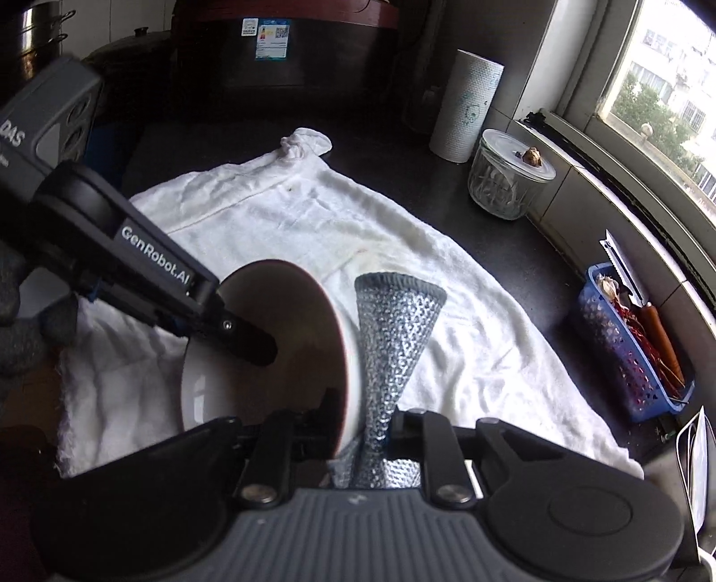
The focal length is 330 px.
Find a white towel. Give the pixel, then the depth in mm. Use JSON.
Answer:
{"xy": [291, 233], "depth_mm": 287}

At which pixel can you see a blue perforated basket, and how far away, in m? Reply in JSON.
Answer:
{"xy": [627, 358], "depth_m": 0.224}

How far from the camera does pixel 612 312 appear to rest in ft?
0.755

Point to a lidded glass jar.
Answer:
(508, 177)

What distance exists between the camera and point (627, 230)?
0.277 m

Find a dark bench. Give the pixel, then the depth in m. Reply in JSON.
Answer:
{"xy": [394, 148], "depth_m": 0.446}

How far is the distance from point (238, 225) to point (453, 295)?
7.85 inches

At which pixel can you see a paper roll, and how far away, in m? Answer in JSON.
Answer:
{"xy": [466, 108], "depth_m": 0.390}

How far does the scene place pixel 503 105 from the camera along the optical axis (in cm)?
39.2

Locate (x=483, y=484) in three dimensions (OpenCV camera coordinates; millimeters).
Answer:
(31, 41, 71)

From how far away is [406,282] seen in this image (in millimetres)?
117

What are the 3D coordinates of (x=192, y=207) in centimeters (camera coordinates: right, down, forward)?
(-15.5, -10.5, 27.8)

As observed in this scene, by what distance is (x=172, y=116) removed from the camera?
0.421 meters

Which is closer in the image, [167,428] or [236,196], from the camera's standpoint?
[167,428]

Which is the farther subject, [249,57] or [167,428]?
[249,57]

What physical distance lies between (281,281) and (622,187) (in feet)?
1.426

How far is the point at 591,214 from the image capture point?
319 millimetres

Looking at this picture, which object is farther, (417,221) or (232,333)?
(417,221)

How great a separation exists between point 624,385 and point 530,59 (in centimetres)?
42.9

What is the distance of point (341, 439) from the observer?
0.092 meters

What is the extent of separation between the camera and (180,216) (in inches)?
10.66

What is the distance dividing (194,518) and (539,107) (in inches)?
22.60
